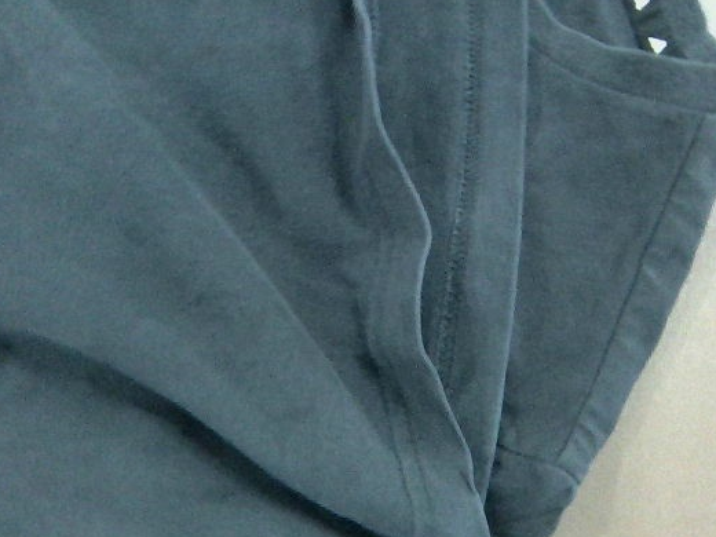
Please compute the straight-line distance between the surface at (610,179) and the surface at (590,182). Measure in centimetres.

0.7 cm.

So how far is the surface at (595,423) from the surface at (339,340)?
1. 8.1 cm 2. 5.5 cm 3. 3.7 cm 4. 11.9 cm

1. 8.1 cm

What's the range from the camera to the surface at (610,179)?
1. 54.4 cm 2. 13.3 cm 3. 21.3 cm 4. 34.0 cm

3. 21.3 cm

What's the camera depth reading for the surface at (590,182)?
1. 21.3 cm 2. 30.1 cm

1. 21.3 cm

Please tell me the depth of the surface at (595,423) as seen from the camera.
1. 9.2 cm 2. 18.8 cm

2. 18.8 cm

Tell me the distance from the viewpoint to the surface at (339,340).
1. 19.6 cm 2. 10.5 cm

1. 19.6 cm

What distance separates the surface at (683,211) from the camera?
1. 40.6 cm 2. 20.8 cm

2. 20.8 cm

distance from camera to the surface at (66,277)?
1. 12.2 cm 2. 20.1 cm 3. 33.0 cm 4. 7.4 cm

2. 20.1 cm

